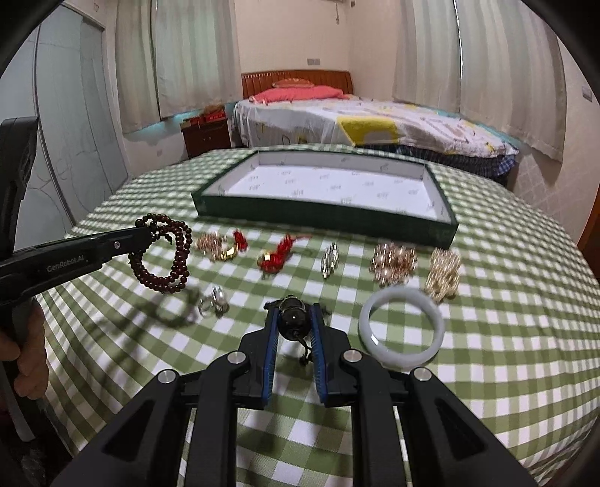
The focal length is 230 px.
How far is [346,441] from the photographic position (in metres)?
0.10

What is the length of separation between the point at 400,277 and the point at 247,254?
0.15 metres

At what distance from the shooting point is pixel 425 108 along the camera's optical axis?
1.42m

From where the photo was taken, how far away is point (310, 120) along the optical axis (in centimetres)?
68.2

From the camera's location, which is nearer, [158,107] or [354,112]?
[354,112]

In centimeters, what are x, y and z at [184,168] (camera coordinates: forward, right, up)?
(52.4, -28.4, 23.4)

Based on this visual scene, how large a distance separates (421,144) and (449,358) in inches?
31.24

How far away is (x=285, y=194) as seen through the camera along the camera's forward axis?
1.081 feet

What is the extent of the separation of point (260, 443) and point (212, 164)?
21.82 inches

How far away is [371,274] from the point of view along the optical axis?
0.656 ft

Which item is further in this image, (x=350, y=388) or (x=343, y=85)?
(x=343, y=85)

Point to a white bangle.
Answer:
[401, 329]

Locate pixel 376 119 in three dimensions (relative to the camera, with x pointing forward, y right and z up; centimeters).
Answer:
(58.2, 26.0, 42.3)

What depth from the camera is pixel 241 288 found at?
0.651 feet

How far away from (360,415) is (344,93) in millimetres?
3158

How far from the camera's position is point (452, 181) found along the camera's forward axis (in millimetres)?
352

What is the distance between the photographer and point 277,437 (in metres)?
0.10

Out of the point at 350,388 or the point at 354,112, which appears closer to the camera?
the point at 350,388

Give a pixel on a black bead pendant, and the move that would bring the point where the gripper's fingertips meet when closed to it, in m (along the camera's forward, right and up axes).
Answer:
(294, 318), offset (-0.023, 0.000, 0.007)
